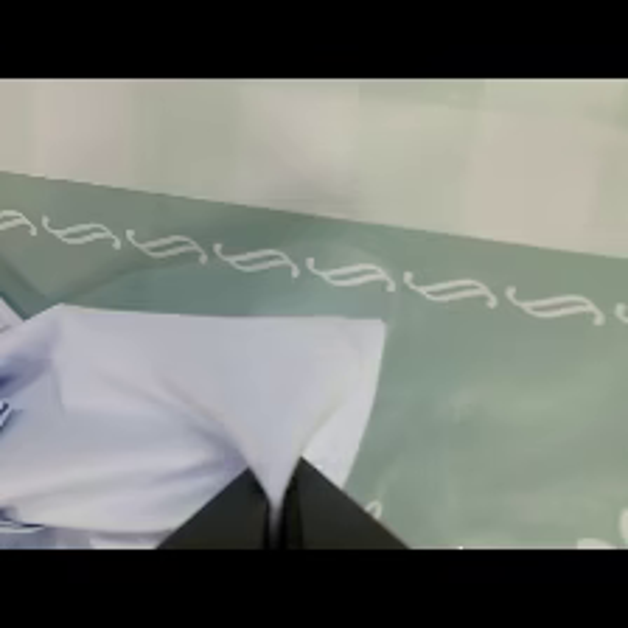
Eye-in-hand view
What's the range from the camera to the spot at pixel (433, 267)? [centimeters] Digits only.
22.3
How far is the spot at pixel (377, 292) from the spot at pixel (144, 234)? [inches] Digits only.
3.6
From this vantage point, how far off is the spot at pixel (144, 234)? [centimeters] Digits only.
24.5
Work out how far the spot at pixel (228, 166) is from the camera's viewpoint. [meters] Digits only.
0.228
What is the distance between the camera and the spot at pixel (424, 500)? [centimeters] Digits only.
25.1
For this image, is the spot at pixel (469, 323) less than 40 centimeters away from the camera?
Yes.
